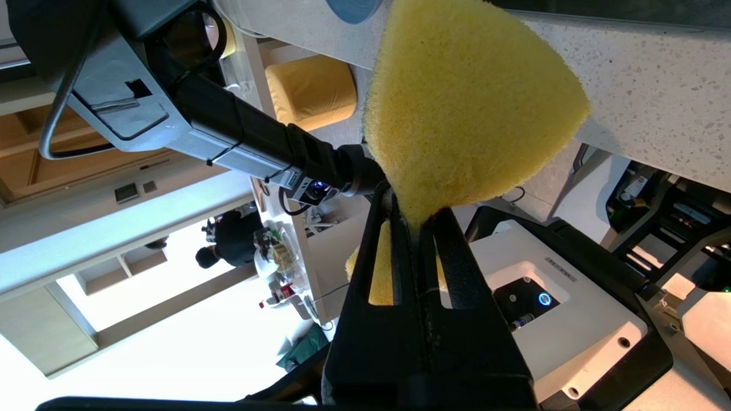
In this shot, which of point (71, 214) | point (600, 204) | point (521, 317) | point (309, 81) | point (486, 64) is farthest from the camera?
point (71, 214)

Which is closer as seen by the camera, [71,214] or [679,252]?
[679,252]

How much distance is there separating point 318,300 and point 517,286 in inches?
52.67

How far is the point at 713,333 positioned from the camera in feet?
3.009

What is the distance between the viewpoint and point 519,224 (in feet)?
1.681

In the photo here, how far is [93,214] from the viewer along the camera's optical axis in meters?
3.243

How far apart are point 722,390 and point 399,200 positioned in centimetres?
45.1

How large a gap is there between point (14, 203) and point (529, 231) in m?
4.115

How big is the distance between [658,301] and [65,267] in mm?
4015

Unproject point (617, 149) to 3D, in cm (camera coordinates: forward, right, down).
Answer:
(33.3, 21.9, -4.9)

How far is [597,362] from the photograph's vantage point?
0.430 m

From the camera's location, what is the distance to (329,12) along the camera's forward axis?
2.143 ft

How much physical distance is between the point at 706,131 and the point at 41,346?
433.3 cm

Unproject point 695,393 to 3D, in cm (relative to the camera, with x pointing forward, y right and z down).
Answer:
(36.4, 31.5, 18.0)

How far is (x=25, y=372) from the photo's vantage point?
316.9cm

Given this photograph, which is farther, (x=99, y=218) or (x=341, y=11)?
(x=99, y=218)

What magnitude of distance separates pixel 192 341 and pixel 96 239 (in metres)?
1.208

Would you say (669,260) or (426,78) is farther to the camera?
(669,260)

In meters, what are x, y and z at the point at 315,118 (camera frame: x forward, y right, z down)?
(2.325, -0.299, -0.516)

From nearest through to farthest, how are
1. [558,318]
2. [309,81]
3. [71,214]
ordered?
[558,318] → [309,81] → [71,214]

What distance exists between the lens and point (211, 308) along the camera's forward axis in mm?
3656

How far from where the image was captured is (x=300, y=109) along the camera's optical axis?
7.282ft

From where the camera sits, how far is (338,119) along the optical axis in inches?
97.92
